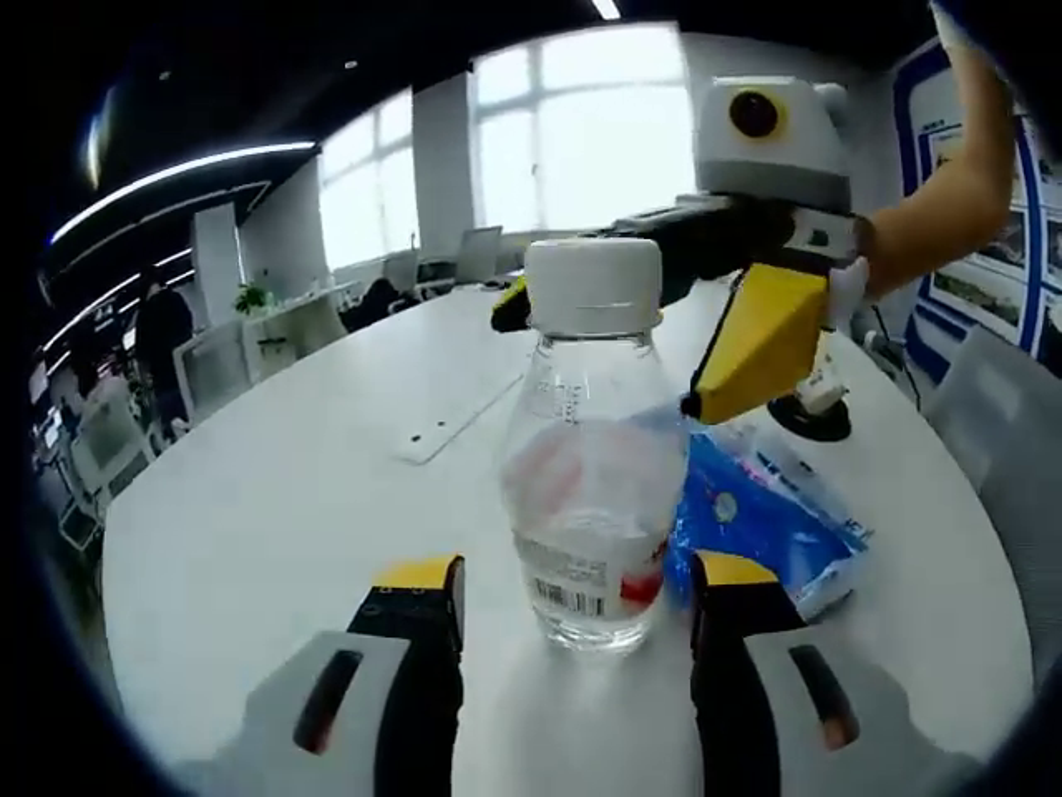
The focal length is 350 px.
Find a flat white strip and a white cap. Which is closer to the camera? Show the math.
Flat white strip: at (458, 425), depth ≈ 35.3 cm
White cap: at (594, 284), depth ≈ 6.8 cm
Depths: 6.8 < 35.3
Closer: white cap
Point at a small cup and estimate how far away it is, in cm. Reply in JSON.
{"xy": [818, 392], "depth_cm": 28.9}
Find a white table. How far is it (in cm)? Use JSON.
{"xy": [282, 498], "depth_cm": 25.1}
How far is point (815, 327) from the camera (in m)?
0.078
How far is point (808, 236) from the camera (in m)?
0.104
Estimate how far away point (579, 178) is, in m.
2.152
